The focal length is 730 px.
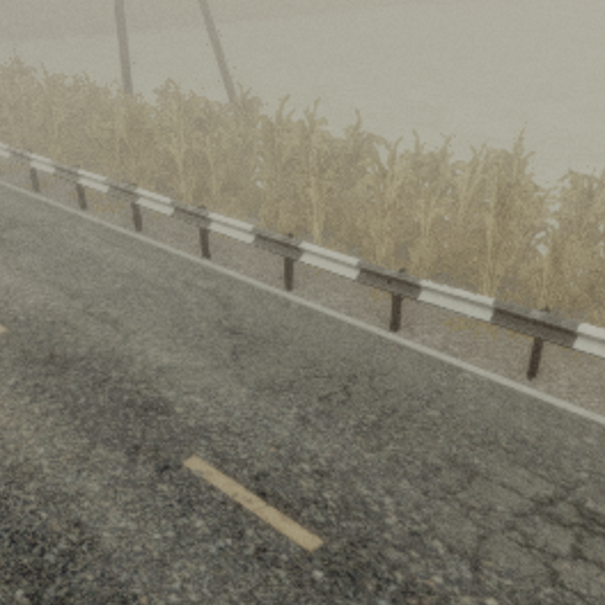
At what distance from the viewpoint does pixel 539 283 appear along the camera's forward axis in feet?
35.7

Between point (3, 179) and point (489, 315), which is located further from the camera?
point (3, 179)

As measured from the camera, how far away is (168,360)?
895 cm

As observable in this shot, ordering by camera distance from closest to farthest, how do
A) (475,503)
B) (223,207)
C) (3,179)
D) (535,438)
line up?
(475,503), (535,438), (223,207), (3,179)

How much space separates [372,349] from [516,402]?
193 cm

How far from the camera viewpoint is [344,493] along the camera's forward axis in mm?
6605

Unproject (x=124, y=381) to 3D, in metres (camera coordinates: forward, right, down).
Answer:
(8.49, -2.11, 0.96)

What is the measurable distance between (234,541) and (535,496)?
109 inches

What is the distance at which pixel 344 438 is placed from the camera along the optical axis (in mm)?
7429

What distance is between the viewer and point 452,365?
9.01 metres

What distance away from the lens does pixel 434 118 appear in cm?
2508

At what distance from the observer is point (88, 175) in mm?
14107

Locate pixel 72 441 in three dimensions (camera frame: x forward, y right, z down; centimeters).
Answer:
(738, -242, 146)

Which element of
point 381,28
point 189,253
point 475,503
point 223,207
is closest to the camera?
point 475,503

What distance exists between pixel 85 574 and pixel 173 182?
416 inches

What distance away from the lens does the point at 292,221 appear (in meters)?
13.5

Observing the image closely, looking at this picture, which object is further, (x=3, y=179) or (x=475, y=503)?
(x=3, y=179)

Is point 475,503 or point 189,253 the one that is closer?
point 475,503

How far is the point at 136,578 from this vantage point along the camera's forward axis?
5.61 metres
